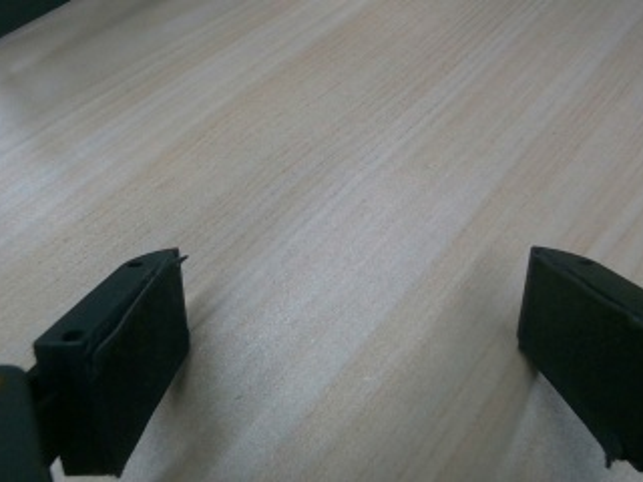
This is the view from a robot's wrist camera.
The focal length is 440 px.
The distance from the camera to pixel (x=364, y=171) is 12.8 centimeters.
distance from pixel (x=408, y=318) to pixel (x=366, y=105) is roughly 7.2 centimeters
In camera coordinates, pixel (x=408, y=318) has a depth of 10.6 centimeters.
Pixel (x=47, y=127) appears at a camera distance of 13.5 centimeters.
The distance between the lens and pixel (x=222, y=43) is 15.5 centimeters.
